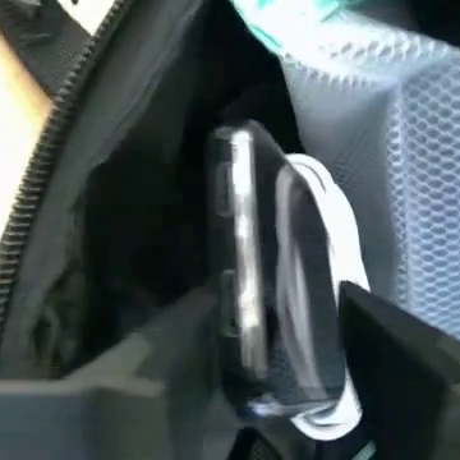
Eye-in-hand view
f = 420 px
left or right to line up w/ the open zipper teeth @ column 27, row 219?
left
